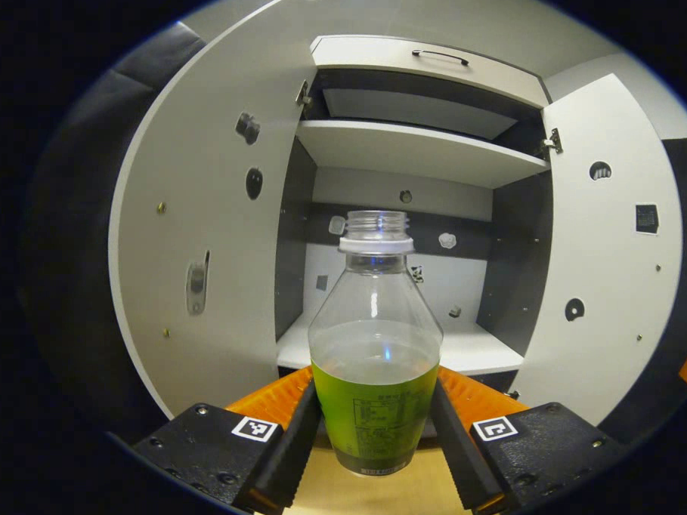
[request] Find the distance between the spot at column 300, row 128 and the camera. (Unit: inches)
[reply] approx. 13.8 inches
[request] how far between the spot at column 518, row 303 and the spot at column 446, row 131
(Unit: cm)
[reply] approx. 55.0 centimetres
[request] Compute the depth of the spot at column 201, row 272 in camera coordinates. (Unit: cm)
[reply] approx. 17.8 centimetres
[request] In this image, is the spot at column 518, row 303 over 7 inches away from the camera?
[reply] yes
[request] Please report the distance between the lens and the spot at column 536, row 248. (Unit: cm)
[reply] approx. 35.3 centimetres
